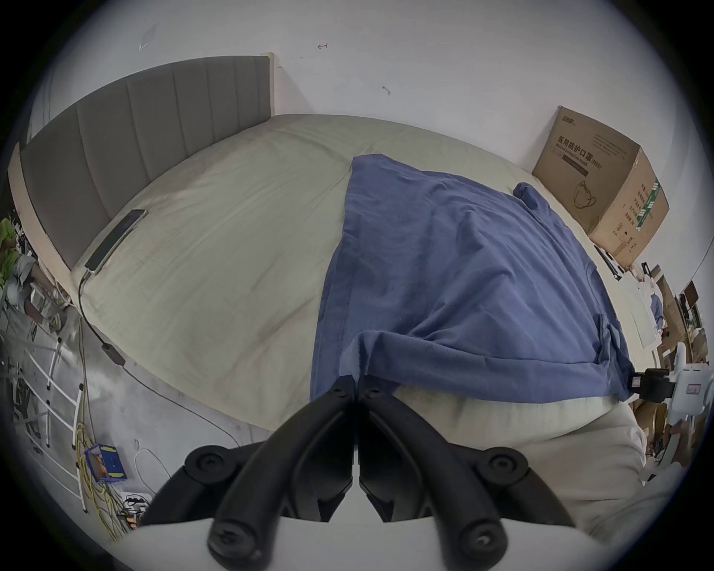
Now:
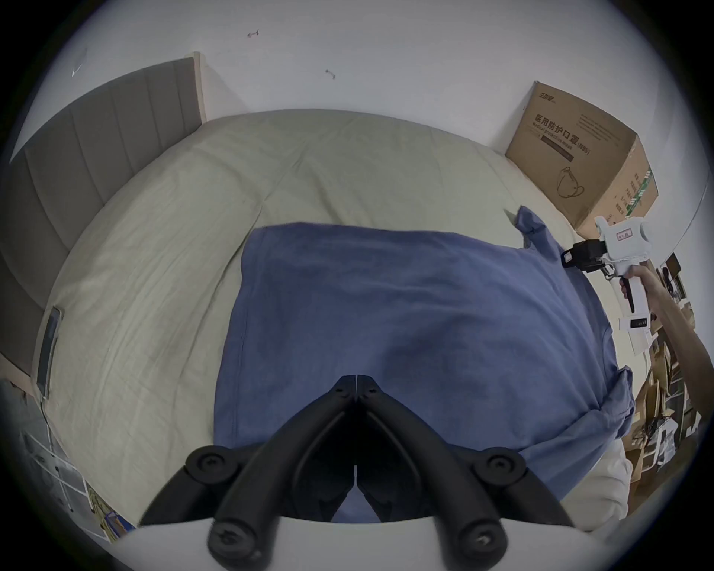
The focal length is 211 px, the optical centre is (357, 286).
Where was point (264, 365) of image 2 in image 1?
[362, 226]
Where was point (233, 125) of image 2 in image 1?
[305, 120]
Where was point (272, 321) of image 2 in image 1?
[366, 210]
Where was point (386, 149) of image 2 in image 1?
[431, 152]
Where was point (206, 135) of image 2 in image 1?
[283, 124]
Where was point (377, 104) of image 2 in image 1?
[424, 120]
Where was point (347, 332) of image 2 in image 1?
[412, 221]
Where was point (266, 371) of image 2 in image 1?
[363, 229]
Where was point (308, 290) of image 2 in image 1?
[388, 202]
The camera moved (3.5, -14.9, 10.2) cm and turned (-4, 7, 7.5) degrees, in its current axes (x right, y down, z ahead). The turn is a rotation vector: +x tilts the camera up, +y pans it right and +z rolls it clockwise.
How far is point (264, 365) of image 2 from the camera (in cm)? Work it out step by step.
In image 1: (362, 226)
Lens distortion: too large to triangulate
Depth by eye ≈ 14.3 cm
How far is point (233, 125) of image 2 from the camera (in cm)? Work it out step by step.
In image 1: (305, 120)
Lens distortion: too large to triangulate
Depth by eye ≈ 50.5 cm
